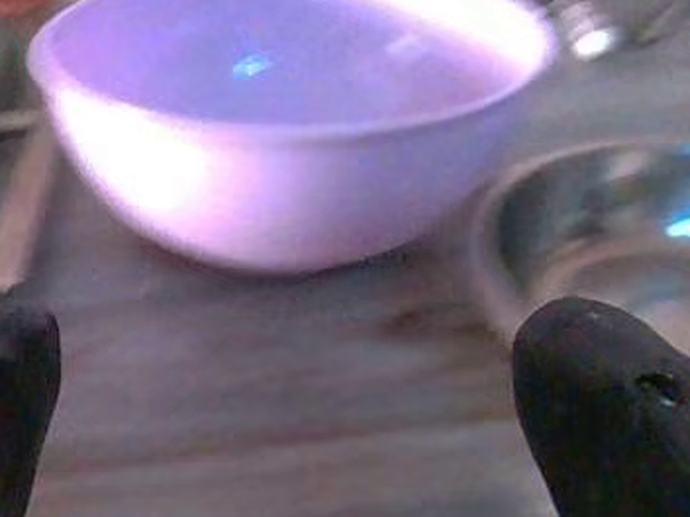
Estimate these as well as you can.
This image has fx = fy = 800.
d(the steel bowl near (683, 243), the point at (247, 241)): 12cm.
Distance (the point at (314, 437), the purple bowl near (291, 106)): 13cm.
Distance (the point at (244, 259), the point at (428, 149)): 5cm.
